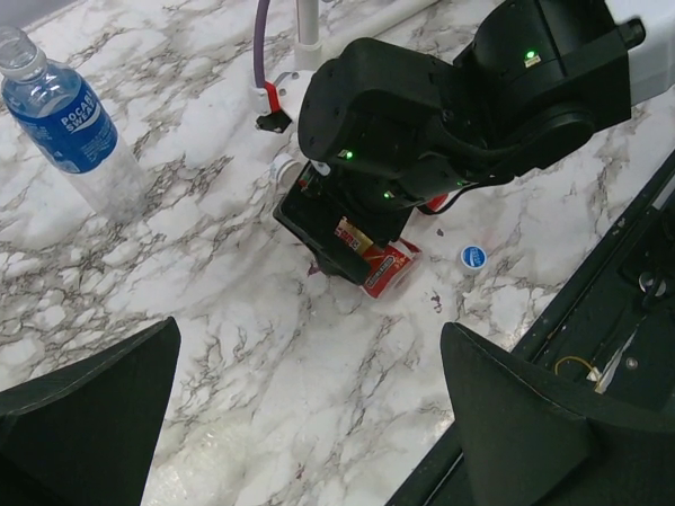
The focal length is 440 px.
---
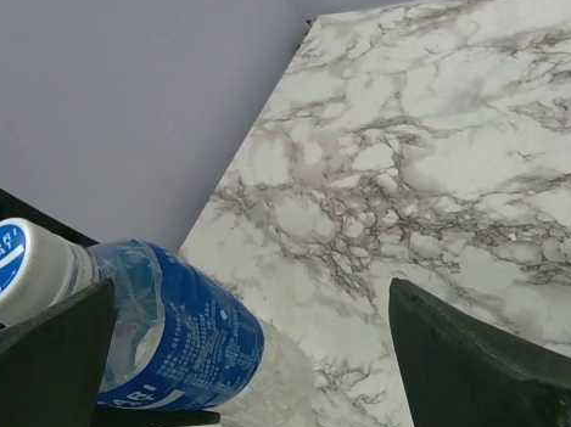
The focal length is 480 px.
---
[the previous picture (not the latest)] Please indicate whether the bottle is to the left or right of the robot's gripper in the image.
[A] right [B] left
[B]
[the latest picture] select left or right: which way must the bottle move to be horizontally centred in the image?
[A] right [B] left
[A]
